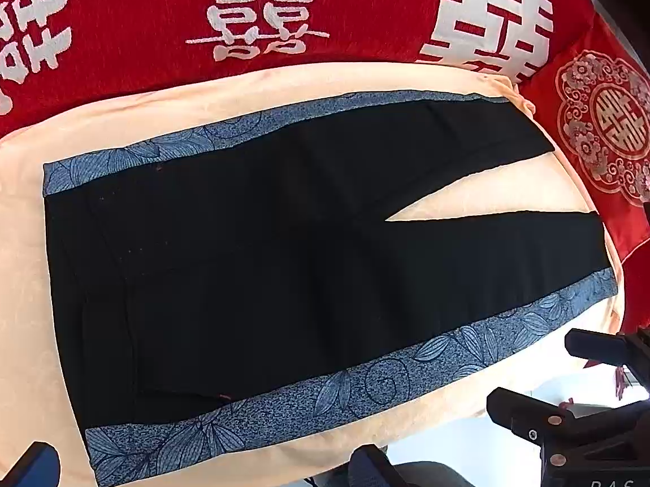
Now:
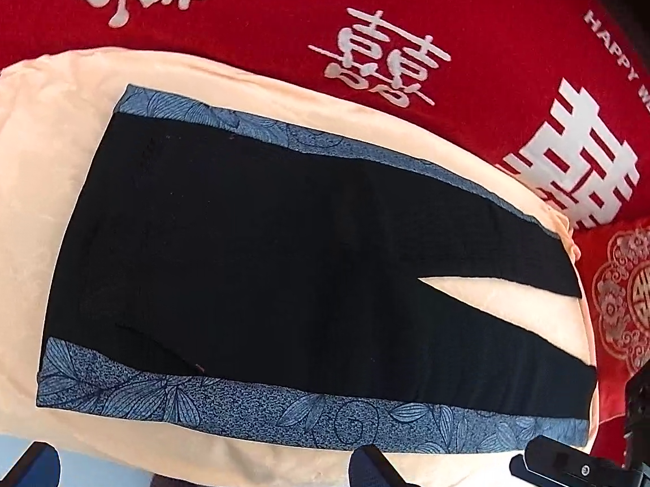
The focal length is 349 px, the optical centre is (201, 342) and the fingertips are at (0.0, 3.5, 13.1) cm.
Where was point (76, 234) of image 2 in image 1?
[64, 327]
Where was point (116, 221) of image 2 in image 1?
[93, 301]
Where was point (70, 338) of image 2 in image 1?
[102, 421]
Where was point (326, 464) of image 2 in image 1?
[376, 427]
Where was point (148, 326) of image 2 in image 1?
[164, 382]
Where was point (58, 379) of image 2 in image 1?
[109, 462]
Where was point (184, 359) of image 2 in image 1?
[208, 395]
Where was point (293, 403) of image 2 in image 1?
[321, 390]
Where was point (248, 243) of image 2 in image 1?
[218, 263]
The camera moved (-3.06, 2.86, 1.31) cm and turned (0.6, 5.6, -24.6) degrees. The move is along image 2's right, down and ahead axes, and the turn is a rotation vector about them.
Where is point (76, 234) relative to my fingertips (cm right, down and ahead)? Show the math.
Same point in image 1: (64, 327)
Lens distortion: too large to triangulate
Depth by eye ≈ 28.6 cm
Right of the camera ≈ -11.1 cm
Down from the camera ≈ -9.6 cm
Offset = (right, down, depth) − fingertips = (-11.1, -9.6, 28.6) − (0.0, 3.5, 13.1) = (-11.1, -13.1, 15.5) cm
Would the fingertips close on that exact spot? no
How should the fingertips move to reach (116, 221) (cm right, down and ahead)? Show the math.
Same point in image 1: (93, 301)
Lens distortion: too large to triangulate
Depth by eye ≈ 29.8 cm
Right of the camera ≈ -7.7 cm
Down from the camera ≈ -11.0 cm
Offset = (right, down, depth) − fingertips = (-7.7, -11.0, 29.8) − (0.0, 3.5, 13.1) = (-7.7, -14.5, 16.7) cm
Would the fingertips close on that exact spot? no
